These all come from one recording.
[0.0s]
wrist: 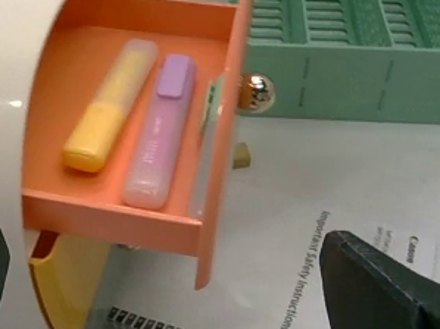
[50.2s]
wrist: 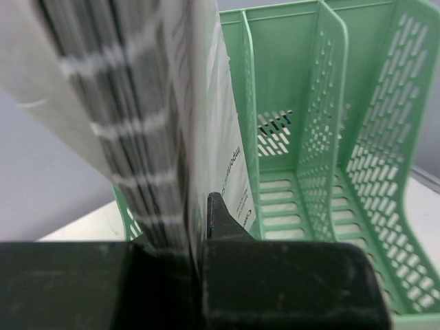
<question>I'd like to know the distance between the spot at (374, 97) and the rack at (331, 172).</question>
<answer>That's roughly 12.2 centimetres.</answer>
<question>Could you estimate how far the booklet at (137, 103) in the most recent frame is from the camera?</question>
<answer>5.1 centimetres, roughly.</answer>
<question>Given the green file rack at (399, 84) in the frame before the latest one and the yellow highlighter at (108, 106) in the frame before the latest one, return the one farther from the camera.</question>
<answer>My answer is the green file rack.</answer>
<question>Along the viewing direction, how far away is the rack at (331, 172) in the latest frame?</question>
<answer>I'd say 29.6 centimetres.</answer>
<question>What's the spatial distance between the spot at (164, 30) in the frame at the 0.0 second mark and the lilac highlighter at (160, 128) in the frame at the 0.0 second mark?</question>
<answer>Around 11.4 centimetres.</answer>
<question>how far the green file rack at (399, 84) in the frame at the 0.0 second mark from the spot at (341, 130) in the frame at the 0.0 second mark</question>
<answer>Roughly 7.1 centimetres.</answer>
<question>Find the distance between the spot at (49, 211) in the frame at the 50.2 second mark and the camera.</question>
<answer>43.7 centimetres, roughly.</answer>
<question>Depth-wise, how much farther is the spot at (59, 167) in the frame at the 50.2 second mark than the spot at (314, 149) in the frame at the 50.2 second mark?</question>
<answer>That's about 5.3 centimetres.</answer>
